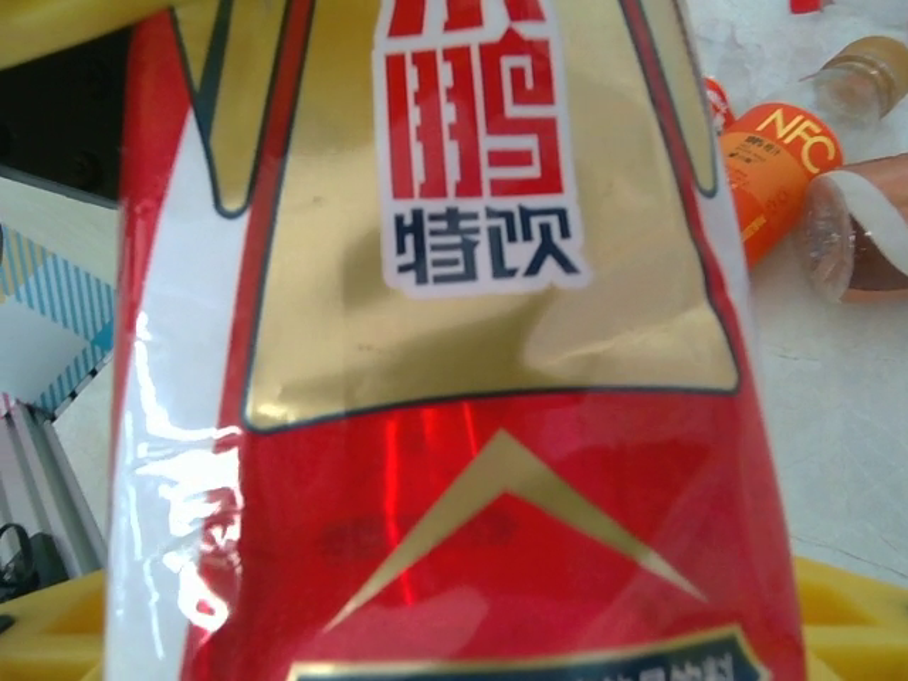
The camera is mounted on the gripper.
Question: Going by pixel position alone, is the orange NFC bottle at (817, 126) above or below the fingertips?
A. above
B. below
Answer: A.

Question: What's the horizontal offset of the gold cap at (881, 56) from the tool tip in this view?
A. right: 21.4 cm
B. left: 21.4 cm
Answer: A.

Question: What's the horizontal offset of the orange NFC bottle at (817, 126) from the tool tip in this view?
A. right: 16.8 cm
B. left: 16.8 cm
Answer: A.

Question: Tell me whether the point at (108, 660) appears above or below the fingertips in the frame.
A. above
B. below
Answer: B.

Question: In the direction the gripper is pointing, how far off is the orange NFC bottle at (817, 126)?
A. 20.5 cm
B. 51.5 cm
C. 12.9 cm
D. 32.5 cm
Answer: A.

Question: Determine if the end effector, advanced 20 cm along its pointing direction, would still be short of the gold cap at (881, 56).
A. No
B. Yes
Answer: B.

